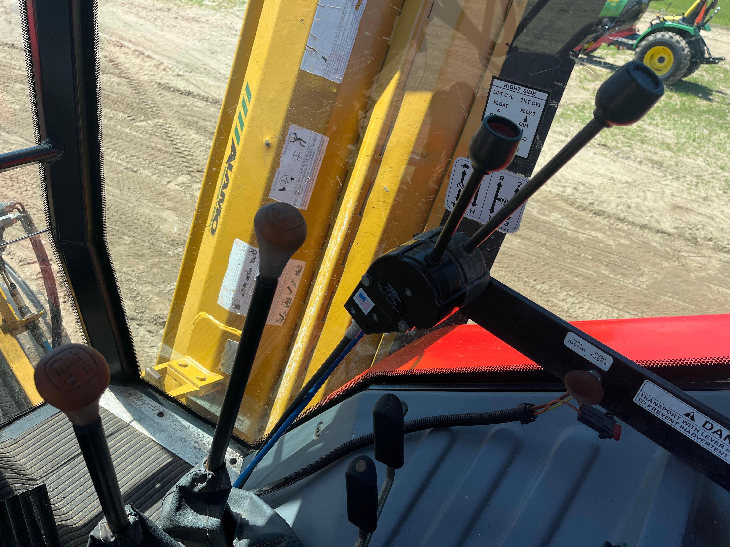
Give me the width of the electrical connector, please.
24 mm.
Give me the width of the blue hose at (294, 415), please.
9 mm.
Give me the depth of the control lever at (454, 254).
784 mm.
Can you measure the blue hose at (294, 415) to the electrical connector at (600, 422)?
386 mm.
